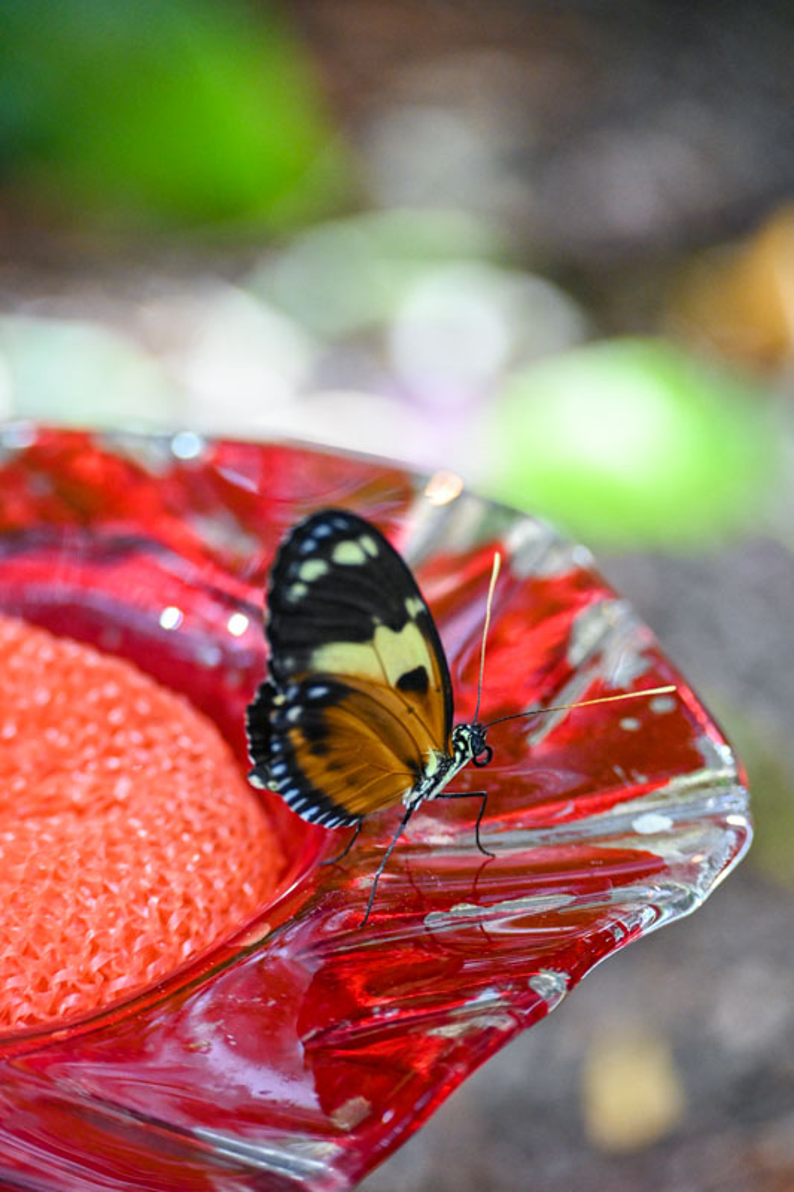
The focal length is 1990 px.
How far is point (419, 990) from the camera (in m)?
0.204
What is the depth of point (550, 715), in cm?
24.6
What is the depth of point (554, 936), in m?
0.208
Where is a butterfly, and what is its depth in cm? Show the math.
Location: (356, 684)
Edge pixels: (324, 511), (368, 917)
Span in pixels = sqrt((368 - 324)**2 + (917 - 511)**2) = 408 px
Real span ~ 4.8 cm
Depth = focal length * real span / span in pixels = 1990 * 4.8 / 408 = 23.4 cm
